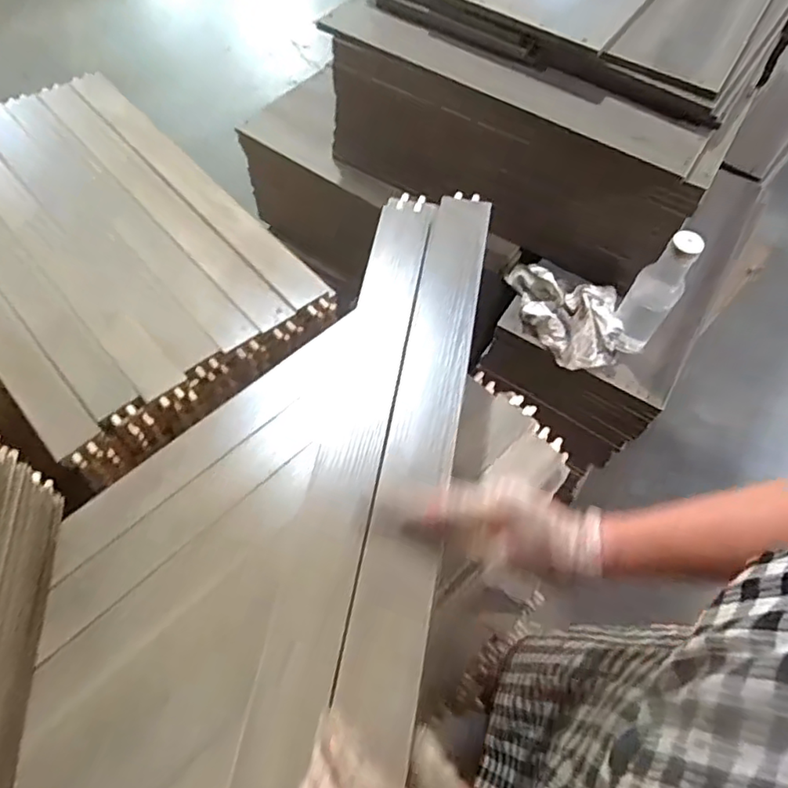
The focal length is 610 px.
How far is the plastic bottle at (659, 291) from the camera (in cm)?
86.2
